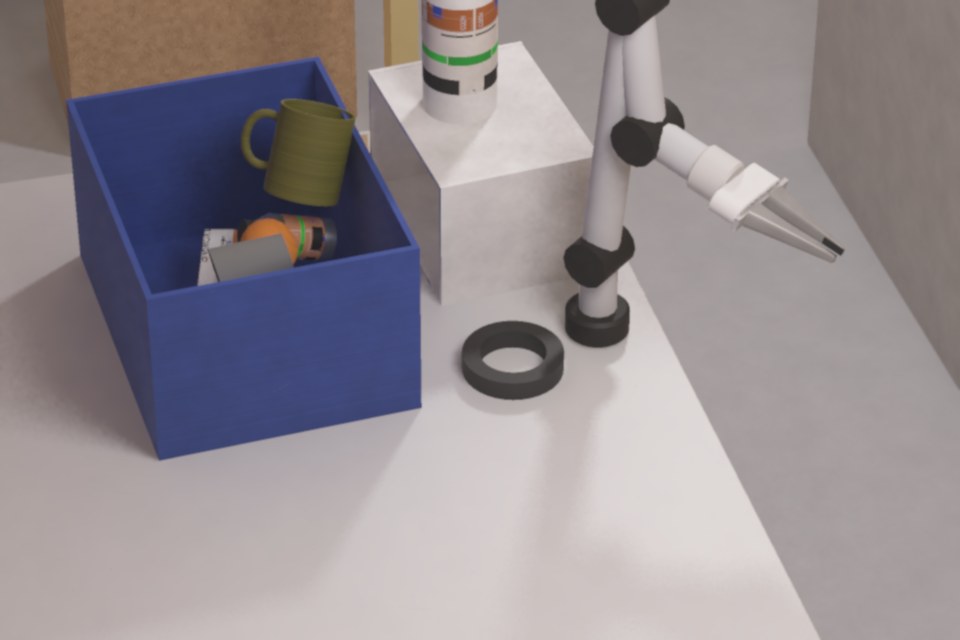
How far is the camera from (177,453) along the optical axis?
11.401 feet

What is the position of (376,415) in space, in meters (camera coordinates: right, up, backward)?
(-0.115, -0.106, -3.533)

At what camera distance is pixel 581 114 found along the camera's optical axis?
5.37 meters

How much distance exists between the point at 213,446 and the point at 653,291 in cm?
160.1

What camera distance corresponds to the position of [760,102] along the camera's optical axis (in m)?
5.40

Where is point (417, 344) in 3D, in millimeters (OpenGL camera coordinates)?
(-68, -27, -3492)

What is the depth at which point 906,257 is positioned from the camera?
16.118 ft

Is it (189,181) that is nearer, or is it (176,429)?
(176,429)

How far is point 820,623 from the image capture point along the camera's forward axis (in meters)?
4.37

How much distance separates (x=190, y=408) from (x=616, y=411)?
0.47m

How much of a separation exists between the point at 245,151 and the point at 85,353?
29.4cm

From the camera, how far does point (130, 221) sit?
3761mm

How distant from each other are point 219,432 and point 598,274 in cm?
46.1

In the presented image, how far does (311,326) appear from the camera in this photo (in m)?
3.43

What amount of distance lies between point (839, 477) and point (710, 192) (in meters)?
1.29

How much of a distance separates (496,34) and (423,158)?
0.17m

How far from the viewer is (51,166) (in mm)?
5244

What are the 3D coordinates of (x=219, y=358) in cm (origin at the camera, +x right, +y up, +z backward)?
(-27.9, -4.1, -341.6)

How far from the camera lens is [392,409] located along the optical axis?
3.54 m

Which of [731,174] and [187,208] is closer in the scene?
[731,174]

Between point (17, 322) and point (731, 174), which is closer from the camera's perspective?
point (731, 174)
